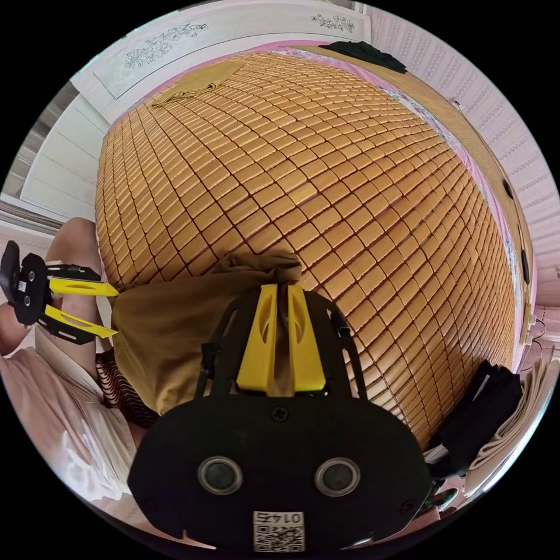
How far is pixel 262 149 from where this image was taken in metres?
0.178

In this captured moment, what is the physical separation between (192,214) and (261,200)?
8.6 centimetres

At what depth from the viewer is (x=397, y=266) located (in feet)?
0.553

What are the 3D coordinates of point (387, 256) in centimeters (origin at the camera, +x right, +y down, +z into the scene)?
(12.6, -3.6, 16.9)

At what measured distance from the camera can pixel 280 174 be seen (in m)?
0.175

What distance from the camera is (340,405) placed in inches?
1.78

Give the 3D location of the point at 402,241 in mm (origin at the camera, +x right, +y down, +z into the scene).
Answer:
(154, -57, 169)

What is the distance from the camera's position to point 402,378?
0.513 feet

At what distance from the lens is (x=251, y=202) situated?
0.566 ft

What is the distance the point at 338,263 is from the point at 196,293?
153 mm

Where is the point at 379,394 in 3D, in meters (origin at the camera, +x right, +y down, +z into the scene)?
(0.122, 0.134, 0.155)

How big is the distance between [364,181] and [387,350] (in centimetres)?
21.4

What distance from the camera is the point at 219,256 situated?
0.557 feet

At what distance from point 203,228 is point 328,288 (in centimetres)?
15.6

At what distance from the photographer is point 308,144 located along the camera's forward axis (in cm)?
17.7

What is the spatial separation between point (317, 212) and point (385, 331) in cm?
15.8

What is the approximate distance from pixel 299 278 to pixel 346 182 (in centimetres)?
14.2

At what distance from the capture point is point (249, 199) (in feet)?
0.567
